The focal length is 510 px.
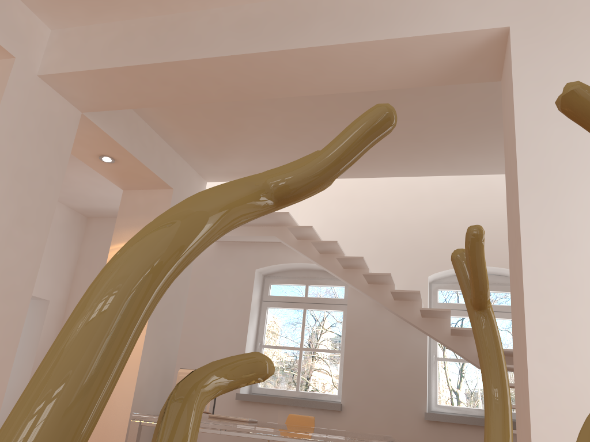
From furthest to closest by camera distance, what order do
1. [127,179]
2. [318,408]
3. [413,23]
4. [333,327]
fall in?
1. [333,327]
2. [318,408]
3. [127,179]
4. [413,23]

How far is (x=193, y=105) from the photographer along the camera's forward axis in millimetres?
4611

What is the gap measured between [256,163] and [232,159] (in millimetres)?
267

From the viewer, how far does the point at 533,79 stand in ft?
8.60

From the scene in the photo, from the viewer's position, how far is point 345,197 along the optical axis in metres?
7.02

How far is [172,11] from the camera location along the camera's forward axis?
11.4 feet

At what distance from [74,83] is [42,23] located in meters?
0.49

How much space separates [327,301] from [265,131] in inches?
114

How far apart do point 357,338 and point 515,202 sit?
4.09 meters

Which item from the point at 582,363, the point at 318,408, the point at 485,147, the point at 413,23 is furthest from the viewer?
the point at 318,408

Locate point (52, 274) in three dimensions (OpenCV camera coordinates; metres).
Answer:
(-3.51, 0.77, 7.38)

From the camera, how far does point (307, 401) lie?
6134 mm

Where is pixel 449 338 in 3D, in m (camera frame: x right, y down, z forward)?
(1.63, 1.24, 5.39)

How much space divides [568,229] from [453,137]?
2517 millimetres

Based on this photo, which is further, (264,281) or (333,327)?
(333,327)

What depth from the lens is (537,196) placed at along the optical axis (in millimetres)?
2410

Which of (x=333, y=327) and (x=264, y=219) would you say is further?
(x=333, y=327)

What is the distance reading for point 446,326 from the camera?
17.9 feet

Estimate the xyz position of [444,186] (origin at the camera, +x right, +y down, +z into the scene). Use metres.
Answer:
(1.96, -0.45, 6.69)

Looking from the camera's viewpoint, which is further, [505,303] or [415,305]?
[505,303]

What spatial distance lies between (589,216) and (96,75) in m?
3.18

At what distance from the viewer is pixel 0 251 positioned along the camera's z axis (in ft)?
11.0

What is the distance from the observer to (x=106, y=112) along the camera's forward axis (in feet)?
14.5
